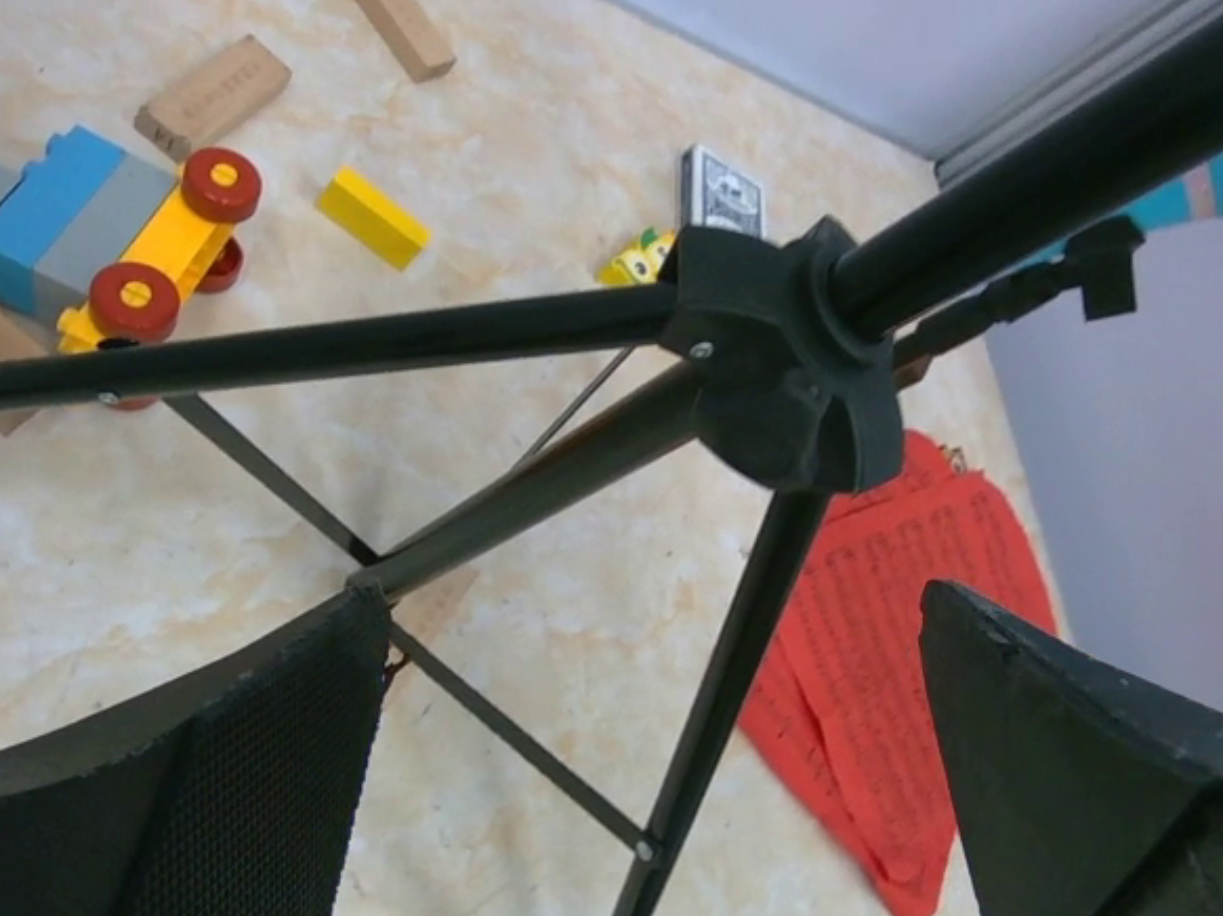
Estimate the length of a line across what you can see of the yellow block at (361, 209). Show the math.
True size ≈ 4.9 cm
Opposite edges: (330, 185), (418, 253)
Apparent size = sqrt((418 - 330)^2 + (253 - 185)^2) = 111 px
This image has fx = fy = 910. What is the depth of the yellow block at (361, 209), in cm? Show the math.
Depth = focal length * true size / apparent size = 910 * 4.9 / 111 = 40.2 cm
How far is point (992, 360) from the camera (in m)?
0.896
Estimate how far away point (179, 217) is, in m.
0.336
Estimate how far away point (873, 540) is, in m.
0.613
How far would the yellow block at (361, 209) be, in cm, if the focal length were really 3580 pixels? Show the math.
Depth = focal length * true size / apparent size = 3580 * 4.9 / 111 = 158.0 cm
